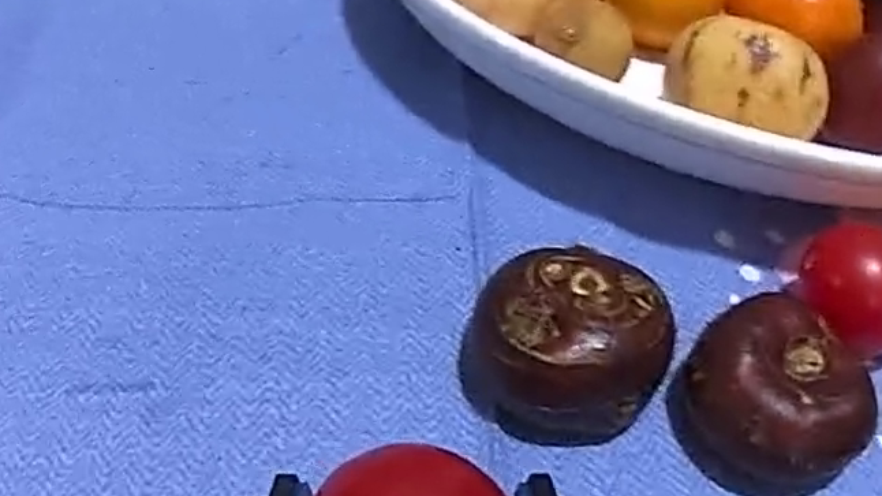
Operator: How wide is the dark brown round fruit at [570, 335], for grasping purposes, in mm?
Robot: 39 millimetres or so.
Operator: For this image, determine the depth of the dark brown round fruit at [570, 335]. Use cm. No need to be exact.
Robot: Close to 16 centimetres.
